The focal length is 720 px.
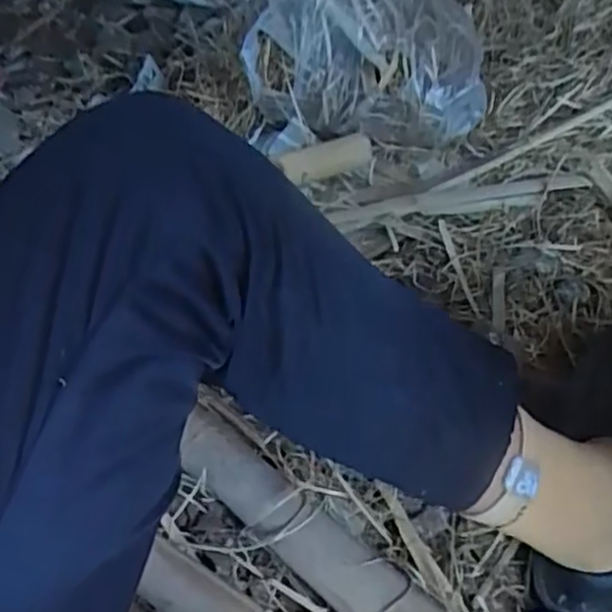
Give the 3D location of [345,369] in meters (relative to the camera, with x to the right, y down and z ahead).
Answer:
(0.024, 0.038, 0.428)

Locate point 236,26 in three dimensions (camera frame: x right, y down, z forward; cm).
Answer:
(-9.2, -37.2, 95.3)

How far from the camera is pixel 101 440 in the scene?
326 mm

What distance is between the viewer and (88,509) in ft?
1.09

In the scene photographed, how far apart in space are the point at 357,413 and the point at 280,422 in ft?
0.16

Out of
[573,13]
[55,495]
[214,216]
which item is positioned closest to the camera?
[55,495]

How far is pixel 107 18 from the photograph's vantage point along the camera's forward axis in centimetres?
127.8

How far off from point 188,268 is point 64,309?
0.202 feet

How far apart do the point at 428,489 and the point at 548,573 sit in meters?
0.16

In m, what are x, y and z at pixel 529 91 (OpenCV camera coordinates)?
(0.314, -0.302, 0.986)

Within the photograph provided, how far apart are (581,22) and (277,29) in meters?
0.53

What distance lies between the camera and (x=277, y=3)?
84.2cm

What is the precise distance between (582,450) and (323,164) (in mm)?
549

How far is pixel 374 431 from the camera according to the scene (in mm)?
442

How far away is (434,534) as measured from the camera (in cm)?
61.6

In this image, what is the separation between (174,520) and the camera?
2.031ft

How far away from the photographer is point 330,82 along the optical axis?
87.3 centimetres

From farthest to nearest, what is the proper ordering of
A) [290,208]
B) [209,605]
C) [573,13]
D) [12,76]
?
[12,76], [573,13], [209,605], [290,208]

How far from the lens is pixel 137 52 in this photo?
3.902ft

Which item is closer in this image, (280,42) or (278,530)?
(278,530)

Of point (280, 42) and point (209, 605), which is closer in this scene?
point (209, 605)

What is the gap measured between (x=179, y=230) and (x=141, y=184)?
0.03 metres

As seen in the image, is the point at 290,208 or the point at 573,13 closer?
the point at 290,208
